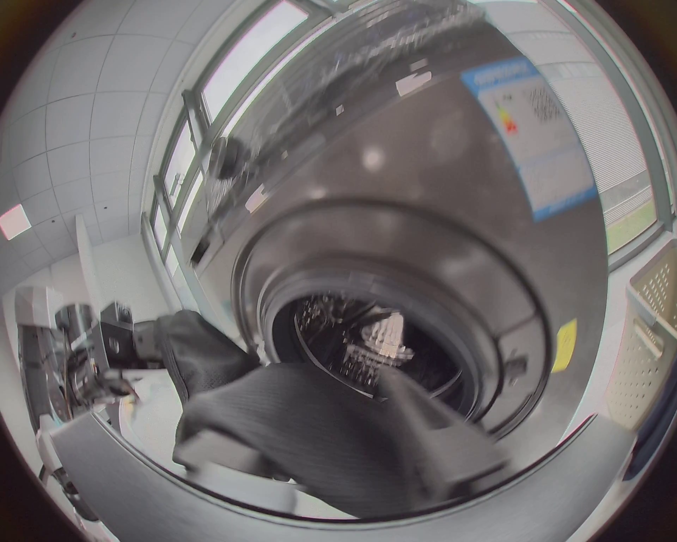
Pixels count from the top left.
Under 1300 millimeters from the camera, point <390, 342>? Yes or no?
yes

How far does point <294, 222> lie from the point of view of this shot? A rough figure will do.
176 millimeters

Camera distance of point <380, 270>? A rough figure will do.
154 millimeters

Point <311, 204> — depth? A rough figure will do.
156 millimeters

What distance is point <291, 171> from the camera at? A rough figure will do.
148 millimeters

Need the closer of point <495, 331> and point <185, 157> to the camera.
point <495, 331>

